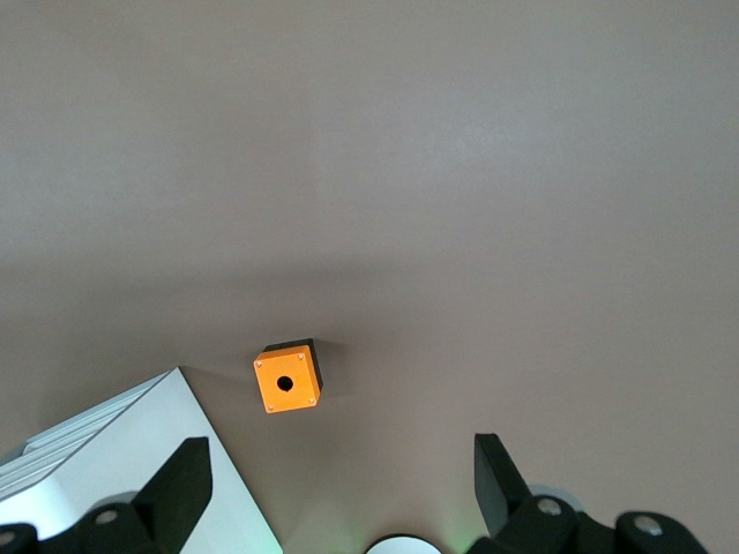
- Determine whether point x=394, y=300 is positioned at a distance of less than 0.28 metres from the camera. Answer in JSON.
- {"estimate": false}
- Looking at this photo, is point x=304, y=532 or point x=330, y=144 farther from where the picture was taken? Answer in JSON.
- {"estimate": "point x=304, y=532"}
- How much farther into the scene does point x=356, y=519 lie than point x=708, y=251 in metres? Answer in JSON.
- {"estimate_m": 0.110}
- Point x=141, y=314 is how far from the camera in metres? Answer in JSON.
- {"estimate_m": 0.658}
